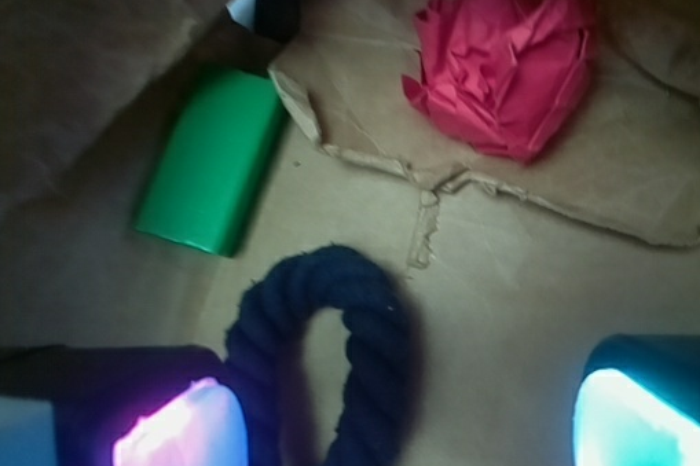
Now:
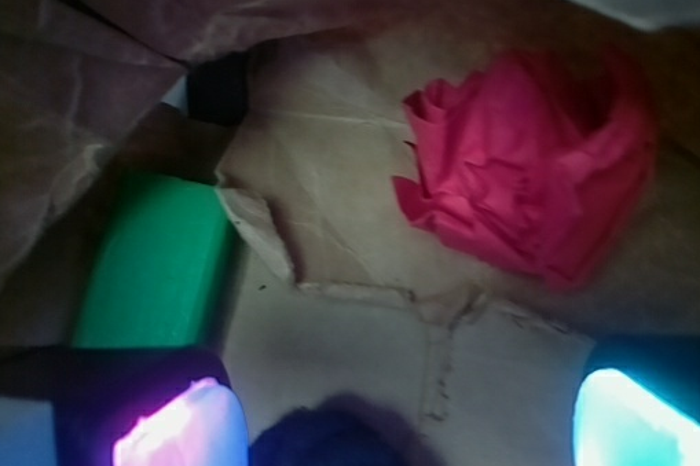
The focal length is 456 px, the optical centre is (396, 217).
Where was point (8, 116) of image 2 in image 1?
out of view
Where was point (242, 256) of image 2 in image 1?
[284, 139]
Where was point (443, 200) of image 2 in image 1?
[436, 86]
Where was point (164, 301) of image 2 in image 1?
[224, 159]
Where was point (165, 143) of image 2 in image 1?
[234, 50]
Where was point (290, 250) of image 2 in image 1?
[320, 123]
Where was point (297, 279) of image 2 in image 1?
[323, 141]
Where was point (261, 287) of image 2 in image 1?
[296, 164]
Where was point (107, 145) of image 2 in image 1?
[200, 22]
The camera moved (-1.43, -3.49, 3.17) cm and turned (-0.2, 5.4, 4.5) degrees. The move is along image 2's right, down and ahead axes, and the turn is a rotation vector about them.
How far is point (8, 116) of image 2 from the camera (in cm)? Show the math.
Match in image 1: out of view, so can't triangulate
Depth ≈ 6.5 cm
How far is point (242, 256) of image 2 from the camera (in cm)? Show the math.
Match in image 1: (284, 139)
Lens distortion: small
Corrected for the turn = (284, 139) rotated by (0.2, -5.4, -4.5) degrees = (231, 146)
Disparity in y = 146 - 256 = -110 px
Pixels from centre = 146 - 217 = -71 px
Depth = (focal length * move down - pixels from centre * move ahead) / disparity = (456 * (-3.49) - (-71) * 3.17) / (-110) = (-1591.44 - (-225.07)) / (-110) = -1366.37 / (-110) = 12.4 cm
